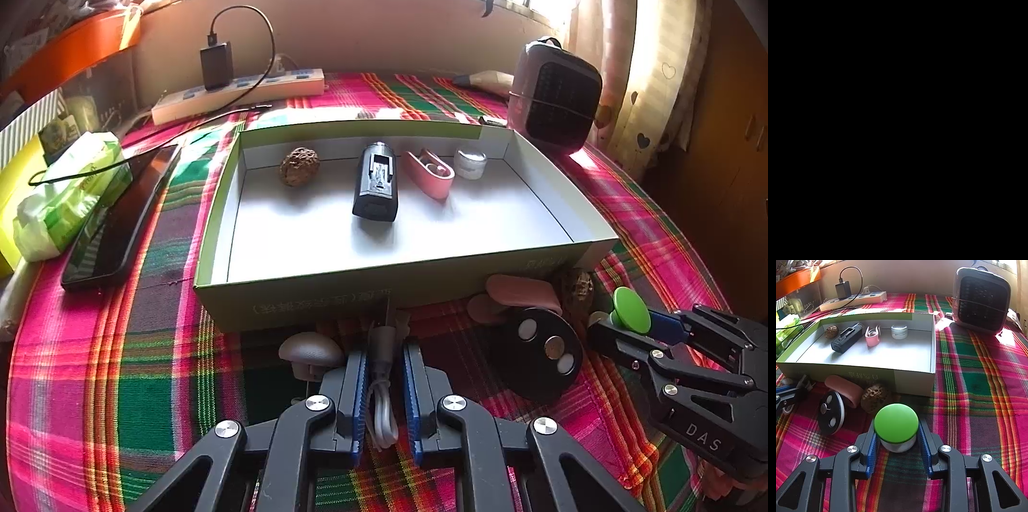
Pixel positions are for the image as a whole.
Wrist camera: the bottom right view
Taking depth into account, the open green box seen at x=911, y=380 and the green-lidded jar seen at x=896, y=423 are 0.048 m apart.
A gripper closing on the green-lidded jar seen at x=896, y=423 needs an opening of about 0.033 m.
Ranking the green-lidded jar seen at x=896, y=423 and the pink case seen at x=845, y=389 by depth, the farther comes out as the pink case.
